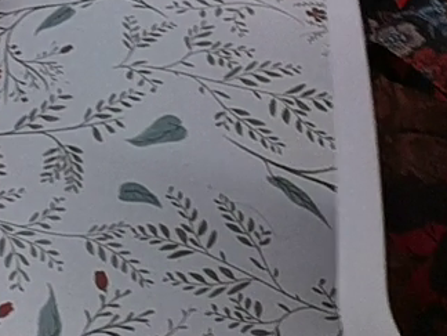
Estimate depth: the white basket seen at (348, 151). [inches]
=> 5.3 in
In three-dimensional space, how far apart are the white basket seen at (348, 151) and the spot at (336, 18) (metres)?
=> 0.056 m
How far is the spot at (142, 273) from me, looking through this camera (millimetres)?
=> 218 mm
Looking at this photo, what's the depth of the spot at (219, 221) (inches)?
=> 9.2 in
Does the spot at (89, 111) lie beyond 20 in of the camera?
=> Nope
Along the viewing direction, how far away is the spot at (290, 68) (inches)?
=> 11.2 in
